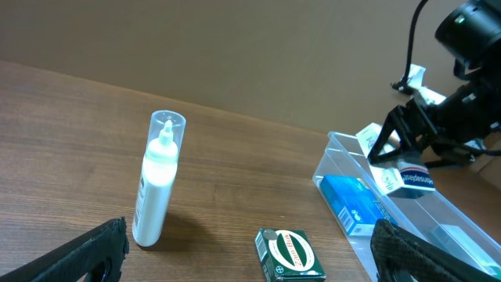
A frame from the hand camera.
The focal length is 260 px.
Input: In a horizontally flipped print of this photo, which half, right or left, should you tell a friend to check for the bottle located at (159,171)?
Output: right
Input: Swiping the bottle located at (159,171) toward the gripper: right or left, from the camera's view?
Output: right
